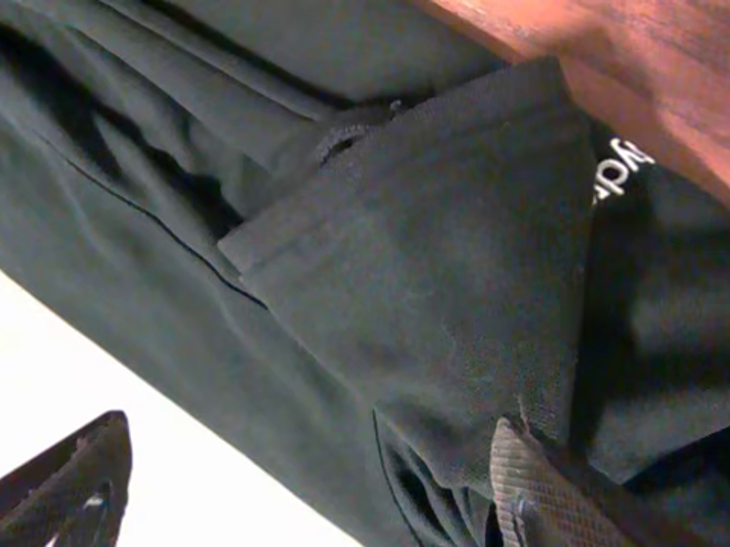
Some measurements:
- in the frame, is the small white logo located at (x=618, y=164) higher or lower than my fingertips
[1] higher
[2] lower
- [1]
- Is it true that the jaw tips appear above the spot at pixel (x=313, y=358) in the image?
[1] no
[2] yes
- [1]
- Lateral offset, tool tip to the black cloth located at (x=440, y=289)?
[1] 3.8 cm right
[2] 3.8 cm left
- [1]
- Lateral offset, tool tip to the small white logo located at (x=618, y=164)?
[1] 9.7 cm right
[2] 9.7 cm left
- [1]
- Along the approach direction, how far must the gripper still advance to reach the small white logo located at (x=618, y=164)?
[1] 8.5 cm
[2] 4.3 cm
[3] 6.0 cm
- [1]
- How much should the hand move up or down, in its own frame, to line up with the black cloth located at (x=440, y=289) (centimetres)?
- 0.4 cm up
